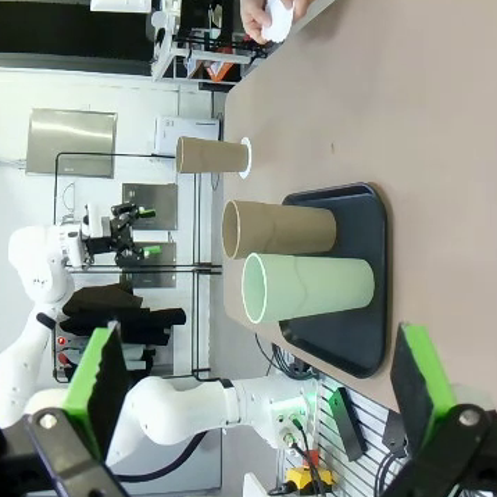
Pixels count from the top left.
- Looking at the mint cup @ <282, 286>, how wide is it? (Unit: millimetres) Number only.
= 73
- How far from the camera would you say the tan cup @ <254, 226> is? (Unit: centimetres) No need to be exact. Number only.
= 68
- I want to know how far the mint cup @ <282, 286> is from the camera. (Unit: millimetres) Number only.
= 581
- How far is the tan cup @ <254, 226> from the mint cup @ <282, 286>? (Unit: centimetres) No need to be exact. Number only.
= 12
